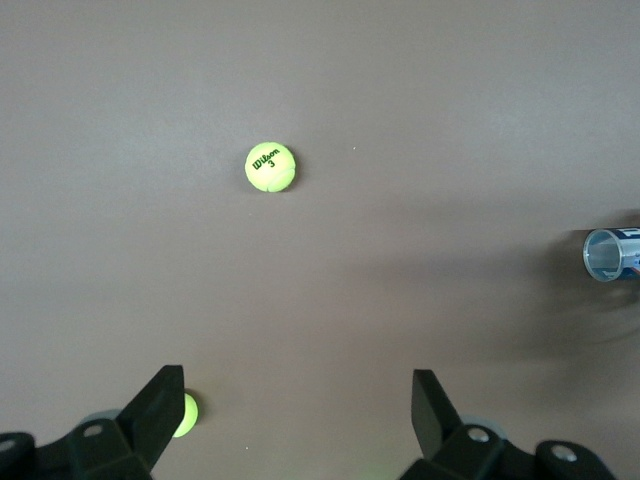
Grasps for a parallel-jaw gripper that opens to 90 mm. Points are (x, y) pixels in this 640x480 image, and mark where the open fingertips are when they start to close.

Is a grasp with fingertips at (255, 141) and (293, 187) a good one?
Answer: Yes

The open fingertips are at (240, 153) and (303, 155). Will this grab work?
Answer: Yes

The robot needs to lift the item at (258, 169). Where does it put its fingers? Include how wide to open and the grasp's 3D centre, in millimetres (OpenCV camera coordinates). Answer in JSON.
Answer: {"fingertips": [[269, 198], [272, 135]], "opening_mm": 87, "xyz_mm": [-72, -107, 541]}

